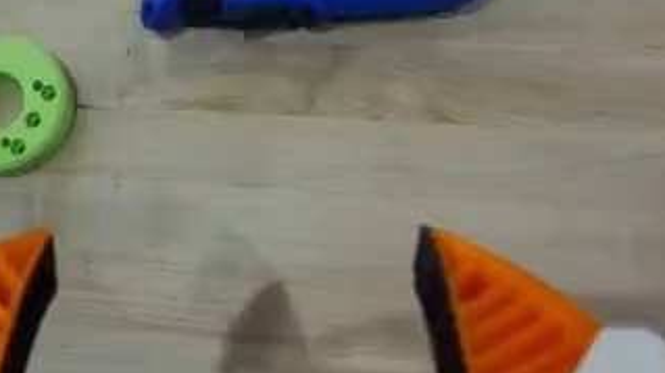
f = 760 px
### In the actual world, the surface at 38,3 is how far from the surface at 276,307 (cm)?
Around 25.4 centimetres.

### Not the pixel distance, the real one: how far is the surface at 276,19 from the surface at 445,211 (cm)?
Around 14.9 centimetres.

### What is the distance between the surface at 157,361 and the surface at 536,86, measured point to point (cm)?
Around 27.3 centimetres.

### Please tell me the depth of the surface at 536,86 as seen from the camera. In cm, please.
Around 46.7 centimetres.

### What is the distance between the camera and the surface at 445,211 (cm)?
Around 45.2 centimetres.

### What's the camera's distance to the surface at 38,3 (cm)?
Around 48.3 centimetres.

